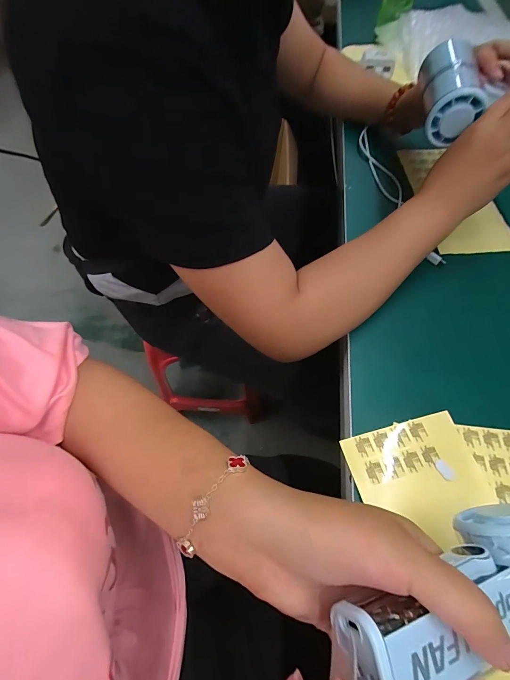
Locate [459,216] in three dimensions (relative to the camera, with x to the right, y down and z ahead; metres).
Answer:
(0.213, -0.128, 0.331)

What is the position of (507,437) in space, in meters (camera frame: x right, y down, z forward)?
(0.227, 0.087, 0.285)

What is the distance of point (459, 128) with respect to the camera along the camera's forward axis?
1.107 feet

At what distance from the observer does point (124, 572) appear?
0.282 meters

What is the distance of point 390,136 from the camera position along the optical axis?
1.651ft

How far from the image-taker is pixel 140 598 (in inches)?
11.16

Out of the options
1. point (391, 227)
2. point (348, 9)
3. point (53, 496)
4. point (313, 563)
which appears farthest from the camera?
point (348, 9)

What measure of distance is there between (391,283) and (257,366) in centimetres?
29.8

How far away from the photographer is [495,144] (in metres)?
0.303

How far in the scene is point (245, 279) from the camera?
27.6cm

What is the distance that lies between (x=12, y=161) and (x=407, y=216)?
2227 millimetres

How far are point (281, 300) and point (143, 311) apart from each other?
12.13 inches

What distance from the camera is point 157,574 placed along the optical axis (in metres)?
0.308

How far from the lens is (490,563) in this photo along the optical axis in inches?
6.34

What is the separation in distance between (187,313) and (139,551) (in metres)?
0.327

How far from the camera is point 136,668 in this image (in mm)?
257

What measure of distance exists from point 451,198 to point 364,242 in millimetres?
94

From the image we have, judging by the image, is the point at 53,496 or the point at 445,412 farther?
the point at 445,412

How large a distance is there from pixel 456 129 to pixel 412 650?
43.5 centimetres

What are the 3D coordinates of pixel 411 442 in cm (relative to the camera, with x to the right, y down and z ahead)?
(13.9, 9.1, 28.2)

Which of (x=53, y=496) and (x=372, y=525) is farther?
(x=53, y=496)

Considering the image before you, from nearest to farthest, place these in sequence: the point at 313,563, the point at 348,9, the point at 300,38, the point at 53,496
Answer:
the point at 313,563, the point at 53,496, the point at 300,38, the point at 348,9

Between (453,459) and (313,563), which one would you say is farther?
(453,459)
